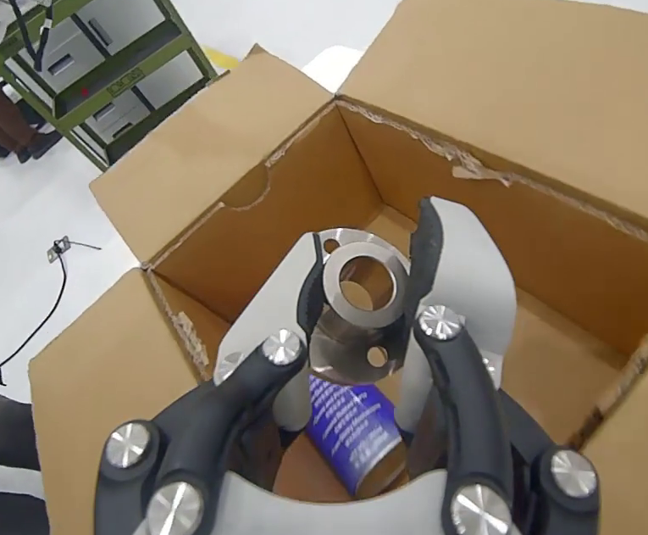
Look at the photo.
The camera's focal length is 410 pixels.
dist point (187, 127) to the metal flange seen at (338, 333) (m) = 0.340
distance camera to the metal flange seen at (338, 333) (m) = 0.124
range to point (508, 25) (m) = 0.270
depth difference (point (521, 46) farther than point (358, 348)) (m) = 0.133
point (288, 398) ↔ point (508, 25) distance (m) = 0.305
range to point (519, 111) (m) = 0.246
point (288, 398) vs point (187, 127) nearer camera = point (288, 398)
